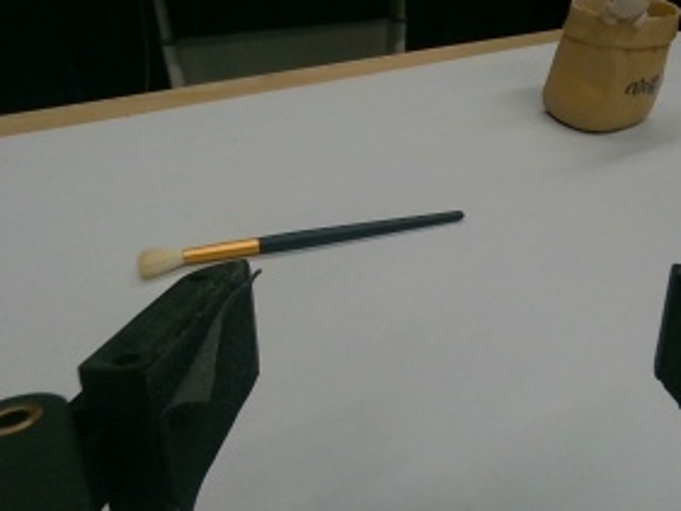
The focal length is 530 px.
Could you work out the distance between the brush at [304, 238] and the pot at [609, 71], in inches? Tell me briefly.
The pot at [609, 71] lies at a distance from the brush at [304, 238] of about 9.5 inches.
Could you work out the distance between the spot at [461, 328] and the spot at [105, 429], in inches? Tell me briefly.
The spot at [105, 429] lies at a distance from the spot at [461, 328] of about 6.8 inches.
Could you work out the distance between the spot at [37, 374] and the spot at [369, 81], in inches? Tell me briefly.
The spot at [369, 81] lies at a distance from the spot at [37, 374] of about 13.7 inches.
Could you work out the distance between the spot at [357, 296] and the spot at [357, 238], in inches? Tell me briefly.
The spot at [357, 238] lies at a distance from the spot at [357, 296] of about 1.8 inches.
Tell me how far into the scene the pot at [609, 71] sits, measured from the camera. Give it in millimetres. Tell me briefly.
In this image, the depth of the pot at [609, 71] is roughly 338 millimetres.
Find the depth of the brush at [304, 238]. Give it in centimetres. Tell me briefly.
In camera coordinates, the brush at [304, 238] has a depth of 27.1 centimetres.
